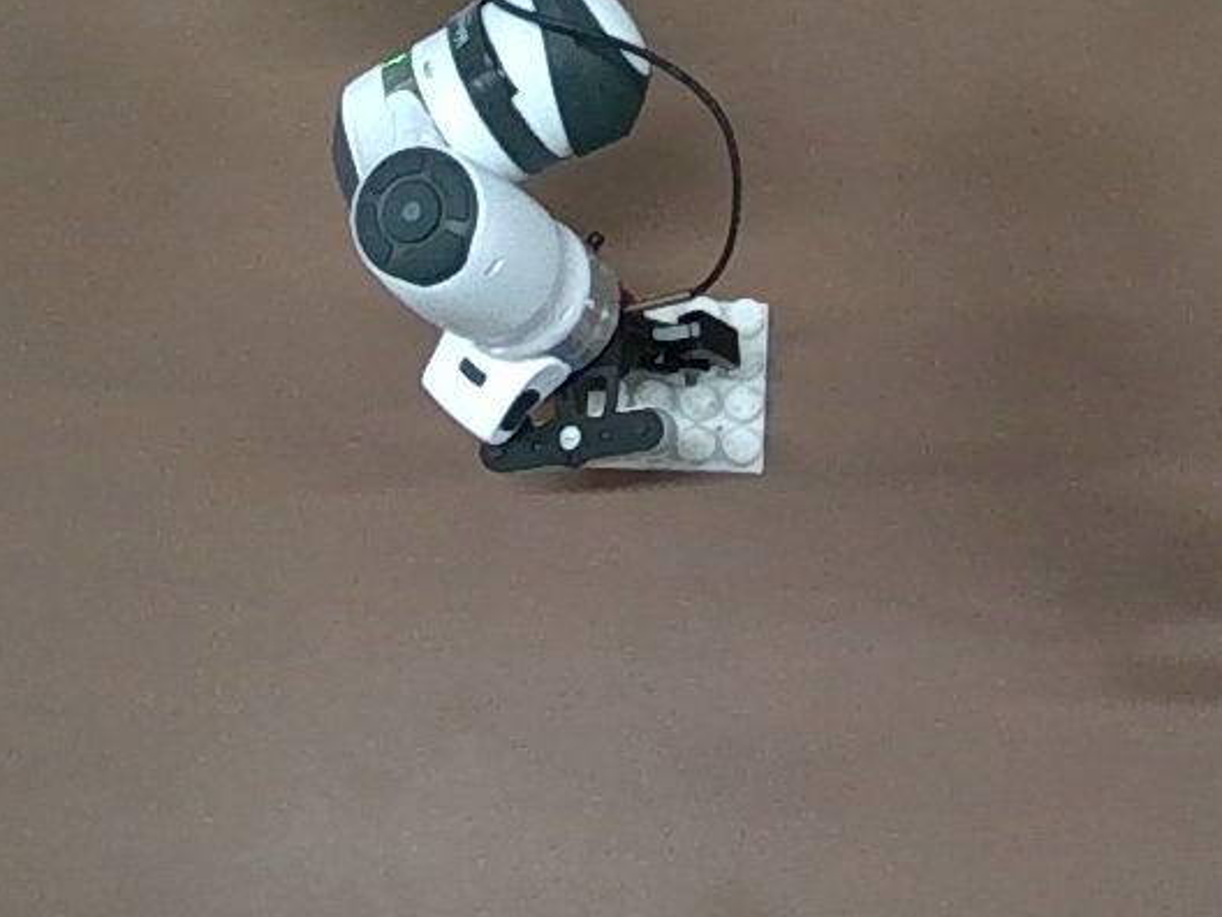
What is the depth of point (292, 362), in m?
1.113
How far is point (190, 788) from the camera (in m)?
1.015
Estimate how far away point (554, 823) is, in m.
1.007
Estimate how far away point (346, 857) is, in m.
0.999
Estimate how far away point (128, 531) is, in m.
1.072
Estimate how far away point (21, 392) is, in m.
1.111
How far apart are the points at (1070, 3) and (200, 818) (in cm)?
88.7
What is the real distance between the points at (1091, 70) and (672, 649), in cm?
55.7
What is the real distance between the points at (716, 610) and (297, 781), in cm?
30.5
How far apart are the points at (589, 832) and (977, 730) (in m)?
0.272
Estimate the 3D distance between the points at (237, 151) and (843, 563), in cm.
56.0
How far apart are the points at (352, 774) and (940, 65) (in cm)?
68.6
